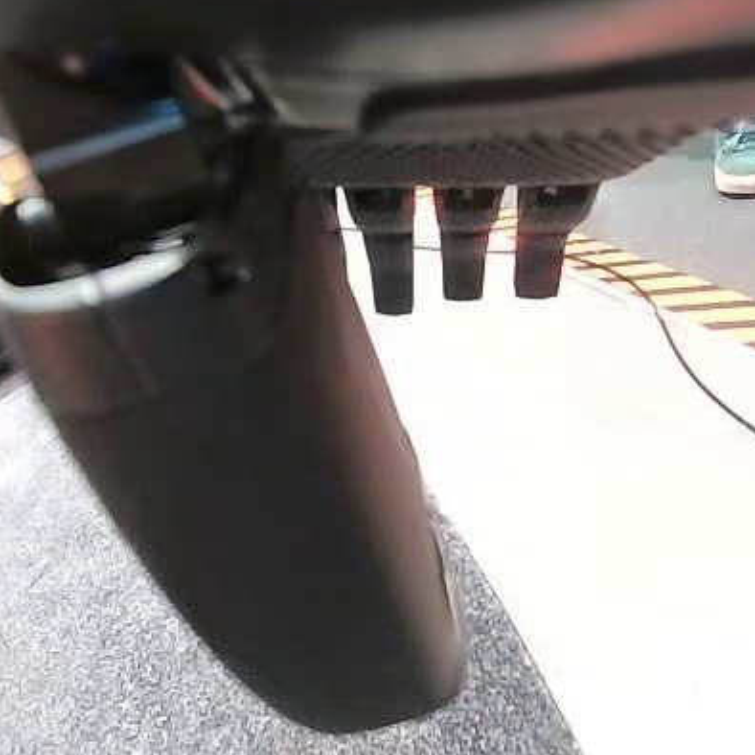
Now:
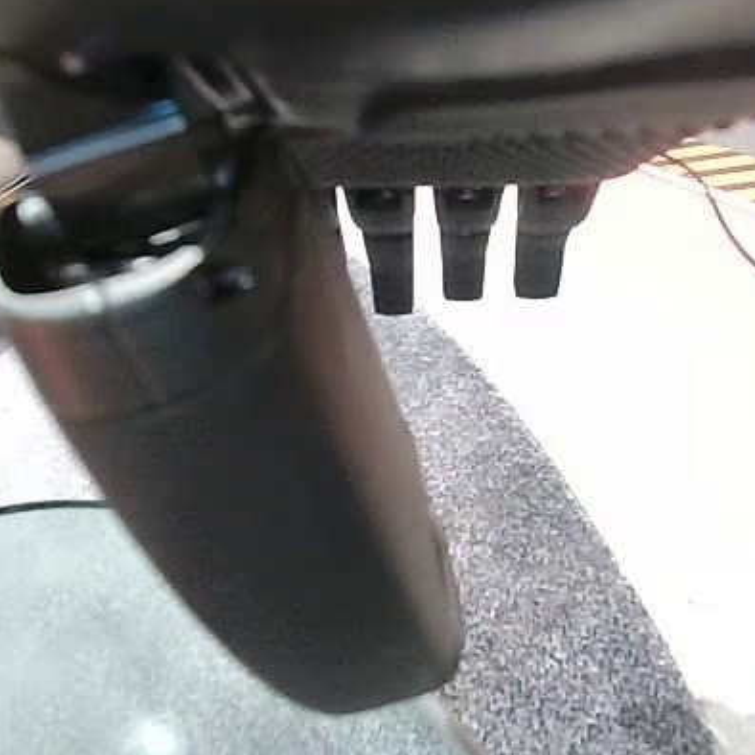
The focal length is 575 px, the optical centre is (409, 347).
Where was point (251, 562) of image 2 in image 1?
on the gripper
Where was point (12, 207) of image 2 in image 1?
on the gripper
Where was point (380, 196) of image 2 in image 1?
on the gripper
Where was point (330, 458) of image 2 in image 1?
on the gripper
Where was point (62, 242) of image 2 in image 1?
on the gripper
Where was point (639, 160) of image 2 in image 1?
on the gripper
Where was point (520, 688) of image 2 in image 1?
out of view
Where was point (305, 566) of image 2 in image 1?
on the gripper
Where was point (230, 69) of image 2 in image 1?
on the gripper
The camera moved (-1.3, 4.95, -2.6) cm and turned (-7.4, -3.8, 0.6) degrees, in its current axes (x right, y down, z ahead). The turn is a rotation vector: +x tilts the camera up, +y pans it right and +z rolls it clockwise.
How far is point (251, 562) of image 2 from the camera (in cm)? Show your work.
Match in image 1: it moves with the camera, so can't triangulate
Estimated depth: about 6.2 cm
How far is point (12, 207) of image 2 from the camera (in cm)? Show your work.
Match in image 1: it moves with the camera, so can't triangulate
Estimated depth: about 6.0 cm
